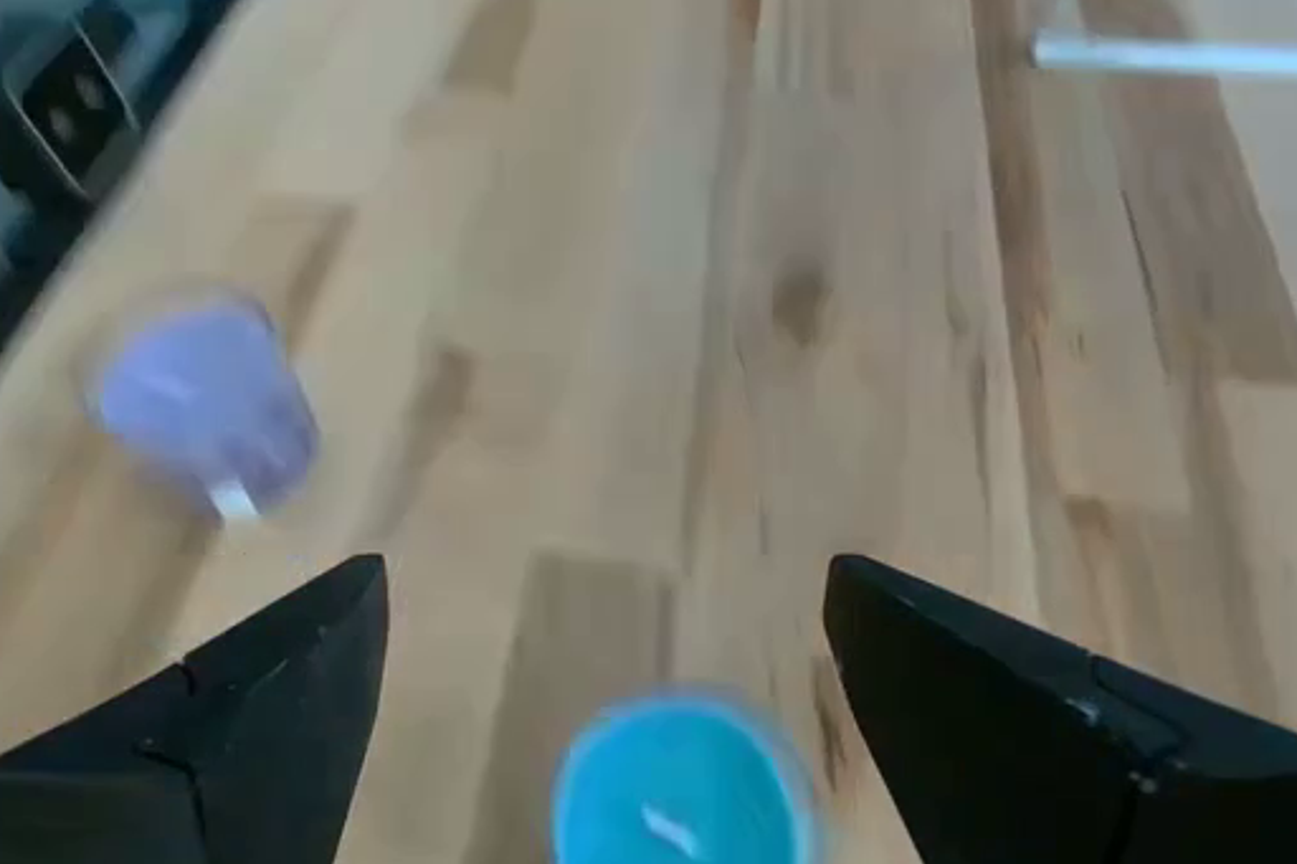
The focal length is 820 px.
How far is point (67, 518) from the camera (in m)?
0.23
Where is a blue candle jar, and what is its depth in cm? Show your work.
Position in the image: (685, 824)
Edges: (553, 796), (806, 796)
Apparent size = 806 − 553 = 253 px
Physical size ≈ 4.8 cm
Distance = focal length × physical size ÷ apparent size = 820 × 4.8 ÷ 253 = 15.6 cm
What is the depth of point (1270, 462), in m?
0.23
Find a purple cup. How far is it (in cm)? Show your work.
Position in the image: (201, 393)
Edges: (137, 333), (306, 467)
Apparent size = √((306 − 137)² + (467 − 333)²) = 216 px
Physical size ≈ 5.8 cm
Distance = focal length × physical size ÷ apparent size = 820 × 5.8 ÷ 216 = 22.0 cm
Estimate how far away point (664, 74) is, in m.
0.33
